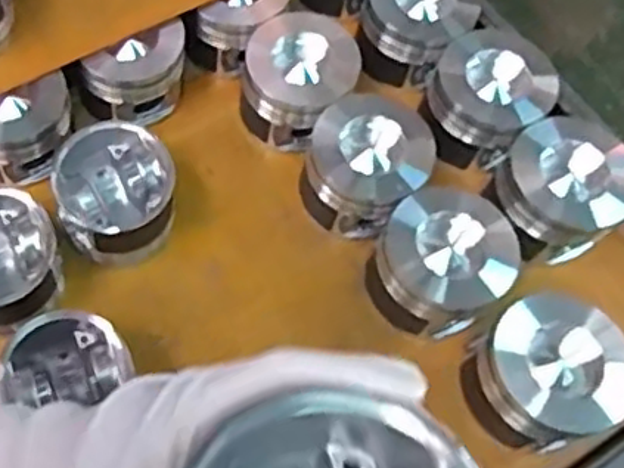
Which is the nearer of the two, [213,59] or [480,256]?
[480,256]

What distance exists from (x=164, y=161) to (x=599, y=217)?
39.9 cm

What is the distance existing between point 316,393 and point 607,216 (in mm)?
591

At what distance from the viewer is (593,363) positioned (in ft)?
2.508

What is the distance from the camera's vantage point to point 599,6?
6.092 ft

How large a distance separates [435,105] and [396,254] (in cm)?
19.1

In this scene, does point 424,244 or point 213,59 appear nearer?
point 424,244

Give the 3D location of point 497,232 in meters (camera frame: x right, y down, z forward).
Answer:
(0.160, -0.005, 0.796)

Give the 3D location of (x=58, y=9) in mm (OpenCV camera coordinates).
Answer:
(-260, -231, 826)

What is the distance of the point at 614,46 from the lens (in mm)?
1822

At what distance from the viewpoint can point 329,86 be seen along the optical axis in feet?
2.763

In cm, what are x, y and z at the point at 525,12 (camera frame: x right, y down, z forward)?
(43.1, -45.8, 179.6)

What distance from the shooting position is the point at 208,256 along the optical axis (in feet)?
2.890

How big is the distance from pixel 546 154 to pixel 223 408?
0.609 m

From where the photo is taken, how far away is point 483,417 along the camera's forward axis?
0.827 meters

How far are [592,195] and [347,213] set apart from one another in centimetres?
22.1

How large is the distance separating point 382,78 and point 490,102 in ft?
0.421

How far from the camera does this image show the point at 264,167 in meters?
0.897

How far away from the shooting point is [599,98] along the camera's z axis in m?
1.758

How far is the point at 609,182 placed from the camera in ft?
2.720
